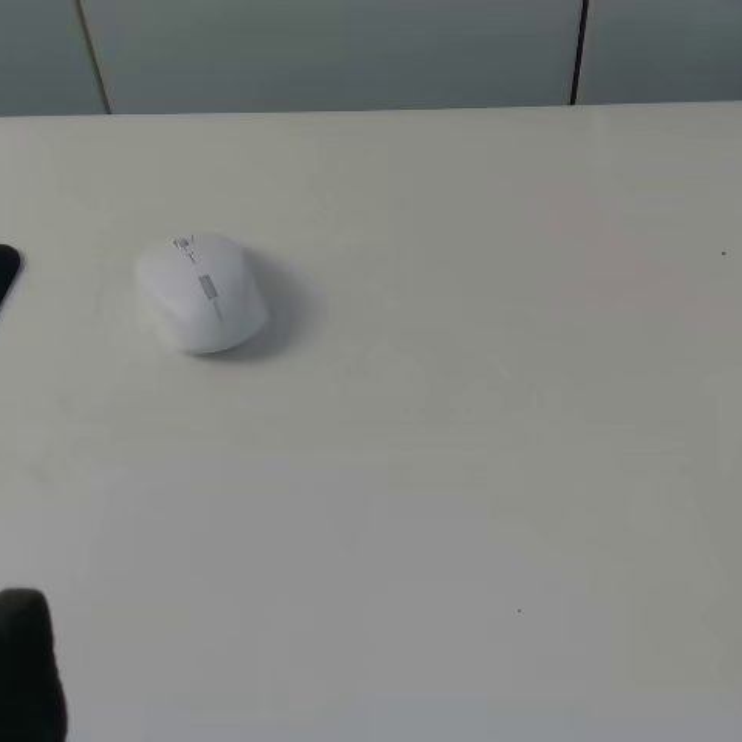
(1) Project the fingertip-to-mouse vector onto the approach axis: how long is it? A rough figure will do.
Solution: 35 cm
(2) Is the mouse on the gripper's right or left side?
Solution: Left
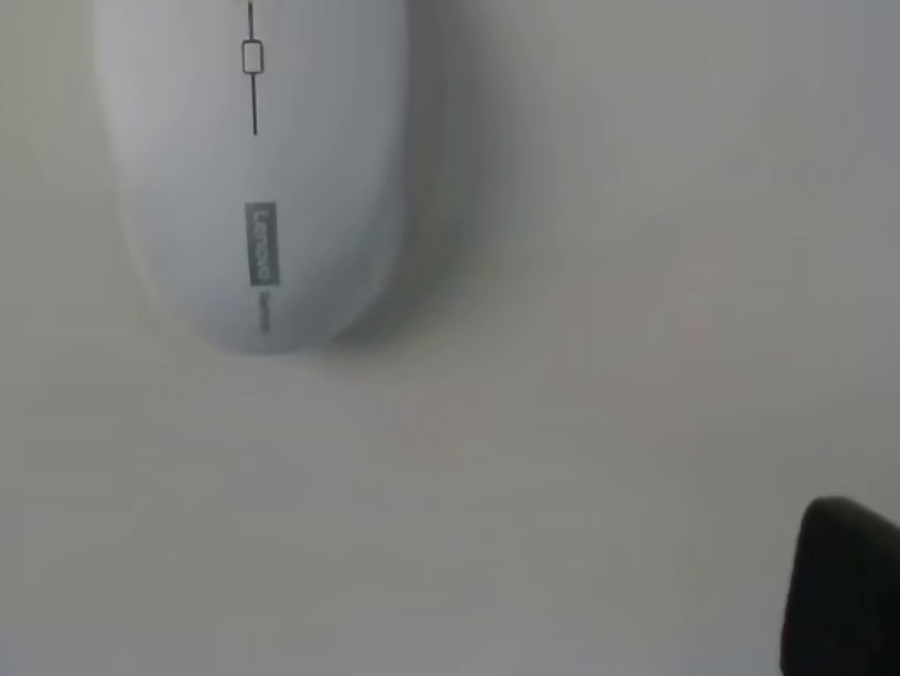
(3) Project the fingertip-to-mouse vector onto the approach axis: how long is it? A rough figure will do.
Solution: 11 cm
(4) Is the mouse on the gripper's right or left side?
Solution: Left
